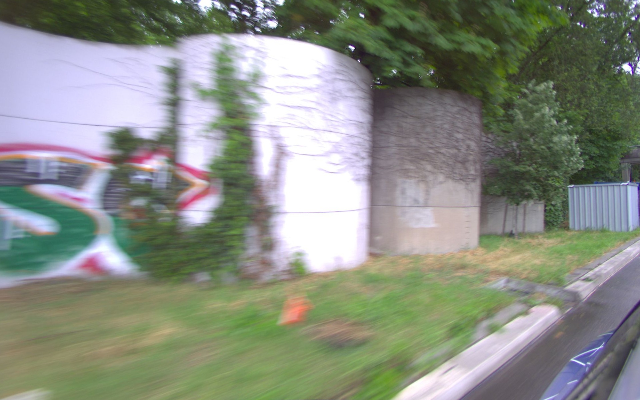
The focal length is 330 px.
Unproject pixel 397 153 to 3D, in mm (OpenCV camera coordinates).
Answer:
(2138, -1091, 8695)

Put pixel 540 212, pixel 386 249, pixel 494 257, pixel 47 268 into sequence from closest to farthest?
pixel 47 268 < pixel 386 249 < pixel 494 257 < pixel 540 212

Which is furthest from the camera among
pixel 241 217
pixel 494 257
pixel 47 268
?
pixel 494 257

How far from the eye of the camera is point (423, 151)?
862 cm

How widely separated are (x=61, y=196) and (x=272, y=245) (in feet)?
13.1

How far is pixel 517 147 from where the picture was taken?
38.5ft

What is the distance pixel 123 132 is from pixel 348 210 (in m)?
4.56

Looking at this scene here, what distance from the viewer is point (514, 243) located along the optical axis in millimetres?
10714

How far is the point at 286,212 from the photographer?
6082 mm

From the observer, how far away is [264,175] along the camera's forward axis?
5.95 metres

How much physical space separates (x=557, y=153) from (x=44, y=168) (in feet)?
44.3

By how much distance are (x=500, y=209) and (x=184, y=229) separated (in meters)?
13.4

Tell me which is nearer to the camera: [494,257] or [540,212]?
[494,257]

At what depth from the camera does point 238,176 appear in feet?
18.1

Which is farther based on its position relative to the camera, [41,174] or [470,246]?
[470,246]

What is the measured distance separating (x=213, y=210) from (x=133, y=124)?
2.38 m

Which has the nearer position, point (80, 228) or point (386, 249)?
point (80, 228)

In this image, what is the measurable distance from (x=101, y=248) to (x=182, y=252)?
1.76m

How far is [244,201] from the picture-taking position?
552 cm

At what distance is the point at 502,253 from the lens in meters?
8.74

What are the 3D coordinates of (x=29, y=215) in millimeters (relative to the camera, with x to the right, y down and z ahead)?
(-5046, 321, 5825)

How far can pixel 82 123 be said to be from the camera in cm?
618

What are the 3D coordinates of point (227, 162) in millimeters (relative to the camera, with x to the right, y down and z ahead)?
(-1478, -536, 5540)
